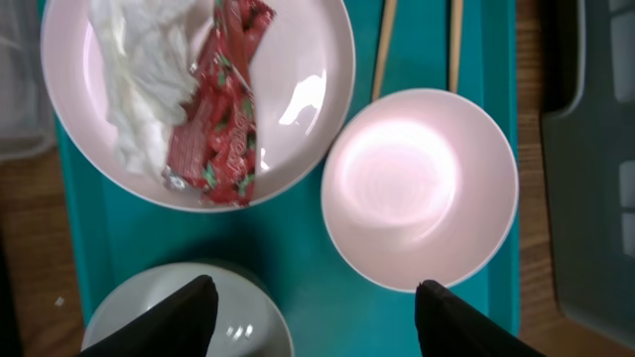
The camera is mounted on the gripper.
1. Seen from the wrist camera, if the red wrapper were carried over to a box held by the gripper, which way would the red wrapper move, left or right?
right
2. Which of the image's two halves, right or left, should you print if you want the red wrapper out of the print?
right
